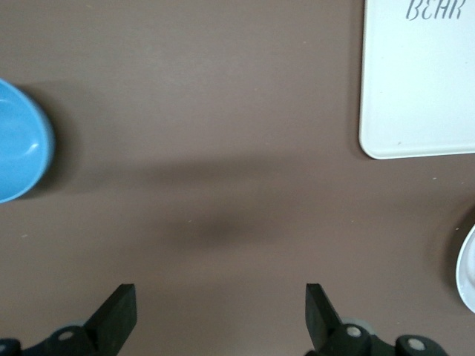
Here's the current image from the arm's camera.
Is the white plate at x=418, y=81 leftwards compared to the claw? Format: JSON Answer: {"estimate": false}
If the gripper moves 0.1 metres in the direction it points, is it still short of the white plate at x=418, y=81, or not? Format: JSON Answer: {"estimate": true}
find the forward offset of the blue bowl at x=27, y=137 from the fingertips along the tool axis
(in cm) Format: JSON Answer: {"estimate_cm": 17.0}
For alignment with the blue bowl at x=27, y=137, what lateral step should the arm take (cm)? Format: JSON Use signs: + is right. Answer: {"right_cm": -23.3}
